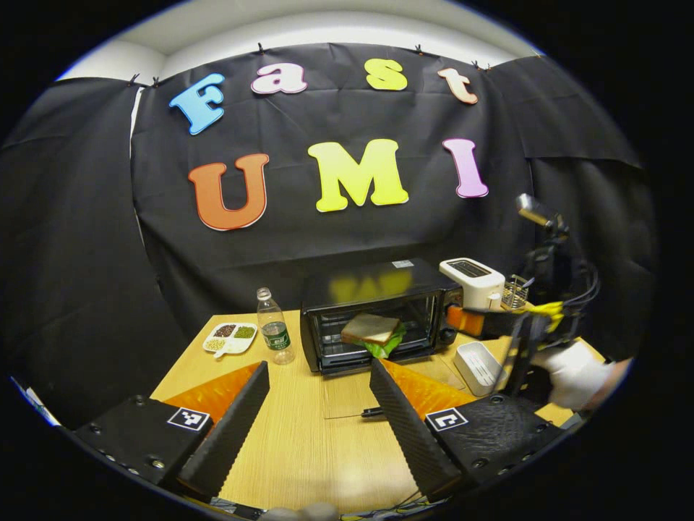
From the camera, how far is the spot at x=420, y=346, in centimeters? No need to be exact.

46

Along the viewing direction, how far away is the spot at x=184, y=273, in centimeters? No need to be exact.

73

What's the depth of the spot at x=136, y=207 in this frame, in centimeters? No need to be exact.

60

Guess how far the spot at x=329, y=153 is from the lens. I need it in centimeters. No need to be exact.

72

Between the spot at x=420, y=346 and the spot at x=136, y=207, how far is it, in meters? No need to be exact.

1.09

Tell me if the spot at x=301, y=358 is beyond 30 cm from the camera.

yes

